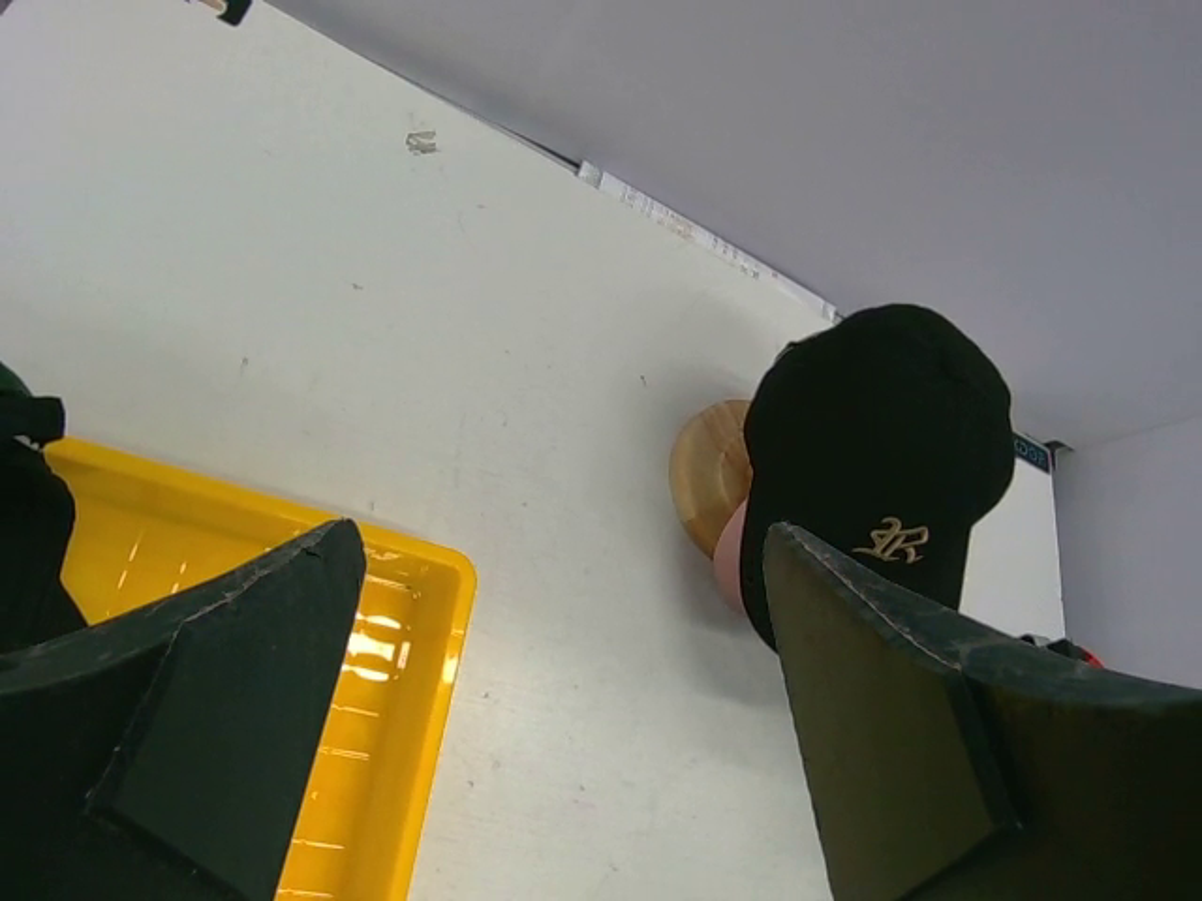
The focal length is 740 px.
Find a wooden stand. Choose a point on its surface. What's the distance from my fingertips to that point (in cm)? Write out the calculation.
Where the fingertips would meet: pixel (560, 540), depth ≈ 14.9 cm
Wooden stand: pixel (705, 470), depth ≈ 61.8 cm
Ahead = object depth - fingertip depth = 61.8 - 14.9 = 46.9 cm
Right of the fingertips ≈ 10.4 cm
Down from the fingertips ≈ -0.6 cm
Distance = √(ahead² + right² + down²) = √(46.9² + 10.4² + (-0.6)²) = 48.0 cm
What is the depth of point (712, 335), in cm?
69.9
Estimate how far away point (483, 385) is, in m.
0.565
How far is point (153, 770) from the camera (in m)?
0.081
